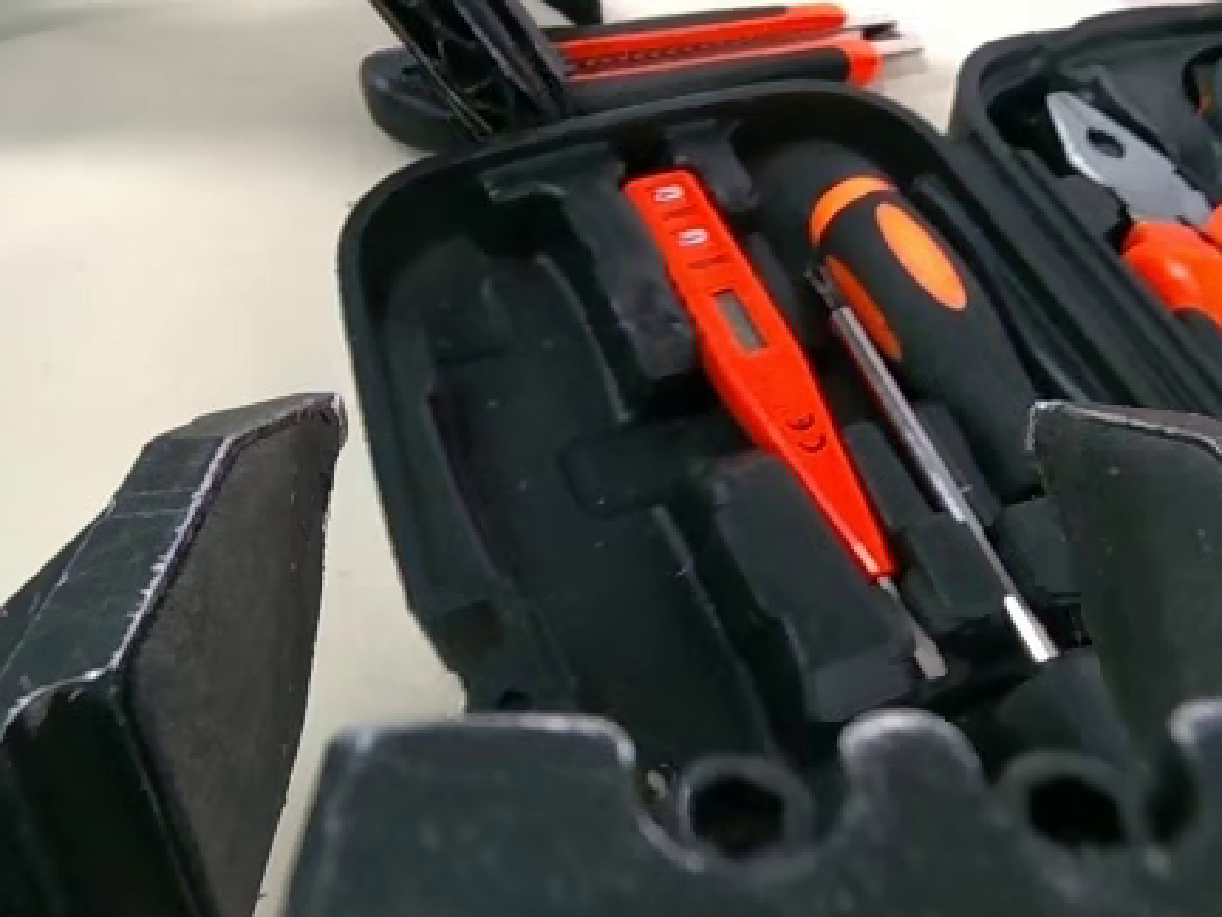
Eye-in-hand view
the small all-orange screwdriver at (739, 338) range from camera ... 22 cm
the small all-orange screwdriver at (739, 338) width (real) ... 2 cm
